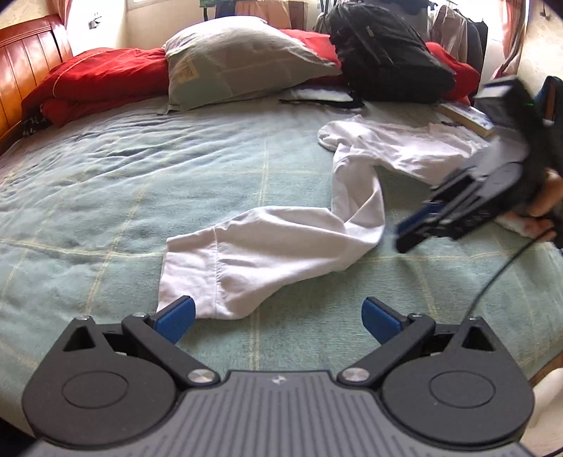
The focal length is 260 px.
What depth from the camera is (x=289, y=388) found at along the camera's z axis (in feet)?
0.177

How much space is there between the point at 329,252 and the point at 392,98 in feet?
2.020

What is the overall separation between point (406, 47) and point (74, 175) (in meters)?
0.829

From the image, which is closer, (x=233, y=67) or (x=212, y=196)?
(x=212, y=196)

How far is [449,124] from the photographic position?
1.836ft

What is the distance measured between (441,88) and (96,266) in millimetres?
893

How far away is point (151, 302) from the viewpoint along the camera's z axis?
201mm

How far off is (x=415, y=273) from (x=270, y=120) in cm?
39.4

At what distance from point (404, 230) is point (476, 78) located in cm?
104.9

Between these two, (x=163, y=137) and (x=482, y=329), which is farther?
(x=163, y=137)

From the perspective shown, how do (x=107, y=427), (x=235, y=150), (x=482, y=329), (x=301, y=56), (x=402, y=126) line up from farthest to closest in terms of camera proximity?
(x=301, y=56)
(x=402, y=126)
(x=235, y=150)
(x=482, y=329)
(x=107, y=427)

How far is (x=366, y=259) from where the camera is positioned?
9.48 inches

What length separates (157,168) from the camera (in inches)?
13.79

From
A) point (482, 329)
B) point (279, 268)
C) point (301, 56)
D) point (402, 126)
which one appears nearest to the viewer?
point (482, 329)

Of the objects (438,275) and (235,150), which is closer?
(438,275)

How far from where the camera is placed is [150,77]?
600mm

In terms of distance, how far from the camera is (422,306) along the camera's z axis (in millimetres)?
205

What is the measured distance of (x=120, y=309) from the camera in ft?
0.634

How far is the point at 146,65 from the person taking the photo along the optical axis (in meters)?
0.596

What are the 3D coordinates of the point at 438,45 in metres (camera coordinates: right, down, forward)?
(0.670, -0.809, 0.722)

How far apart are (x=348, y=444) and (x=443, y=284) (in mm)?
236

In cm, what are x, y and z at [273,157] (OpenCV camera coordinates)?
(-0.8, -11.8, 37.4)

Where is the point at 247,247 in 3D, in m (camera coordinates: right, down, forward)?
(-0.027, 0.009, 0.227)
